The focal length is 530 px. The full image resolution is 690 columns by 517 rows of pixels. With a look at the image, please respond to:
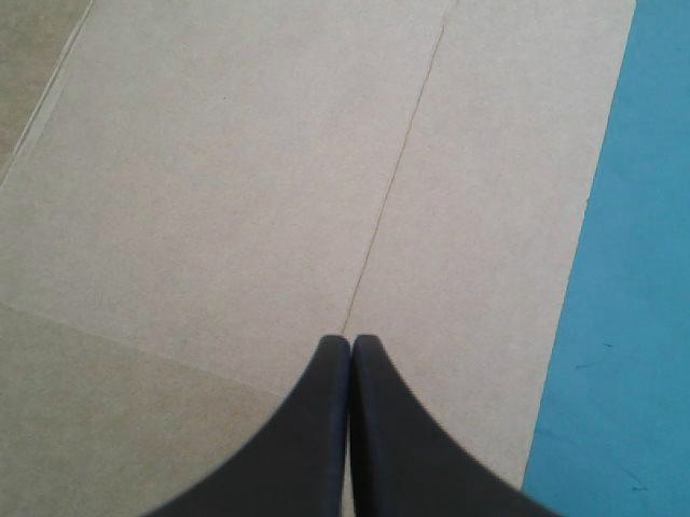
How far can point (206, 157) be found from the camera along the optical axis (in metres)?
0.285

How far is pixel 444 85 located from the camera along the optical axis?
0.294 m

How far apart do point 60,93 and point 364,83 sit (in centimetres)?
16.7

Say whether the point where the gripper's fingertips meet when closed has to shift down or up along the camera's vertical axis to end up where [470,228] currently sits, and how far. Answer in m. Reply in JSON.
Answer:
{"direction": "up", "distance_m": 0.034}

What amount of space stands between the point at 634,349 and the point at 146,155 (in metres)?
0.267

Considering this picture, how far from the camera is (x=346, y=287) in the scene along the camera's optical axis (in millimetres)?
268

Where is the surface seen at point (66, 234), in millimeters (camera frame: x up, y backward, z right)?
(0, -276, -142)

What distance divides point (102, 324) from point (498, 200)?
209 millimetres

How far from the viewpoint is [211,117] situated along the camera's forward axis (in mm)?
291

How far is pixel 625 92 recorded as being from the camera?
0.292m

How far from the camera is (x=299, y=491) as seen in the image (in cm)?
6.4

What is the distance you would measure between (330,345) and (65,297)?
20.7 centimetres

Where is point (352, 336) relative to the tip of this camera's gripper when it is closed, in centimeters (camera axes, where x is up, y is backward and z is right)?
(-1.9, -14.0, 0.3)

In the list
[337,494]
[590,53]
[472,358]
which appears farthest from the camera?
[590,53]

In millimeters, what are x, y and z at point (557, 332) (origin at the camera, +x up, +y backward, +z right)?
(-49, -263, 105)

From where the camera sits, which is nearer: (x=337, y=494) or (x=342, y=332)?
(x=337, y=494)

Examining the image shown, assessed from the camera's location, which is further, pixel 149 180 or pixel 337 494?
pixel 149 180

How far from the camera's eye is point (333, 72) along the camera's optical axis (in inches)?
11.68

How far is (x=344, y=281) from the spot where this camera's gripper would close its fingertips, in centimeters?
14.7

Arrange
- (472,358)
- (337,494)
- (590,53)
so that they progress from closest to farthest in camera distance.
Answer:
(337,494)
(472,358)
(590,53)

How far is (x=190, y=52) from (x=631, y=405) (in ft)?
0.957

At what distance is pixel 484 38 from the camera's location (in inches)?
11.84

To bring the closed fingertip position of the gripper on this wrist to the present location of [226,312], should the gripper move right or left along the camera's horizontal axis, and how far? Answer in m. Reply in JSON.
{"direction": "left", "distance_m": 0.059}

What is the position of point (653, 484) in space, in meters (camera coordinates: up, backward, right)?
(-0.115, -0.246, 0.142)

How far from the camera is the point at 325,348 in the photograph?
11.0 centimetres

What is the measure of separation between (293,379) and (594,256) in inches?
6.41

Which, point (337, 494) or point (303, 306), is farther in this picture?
point (303, 306)
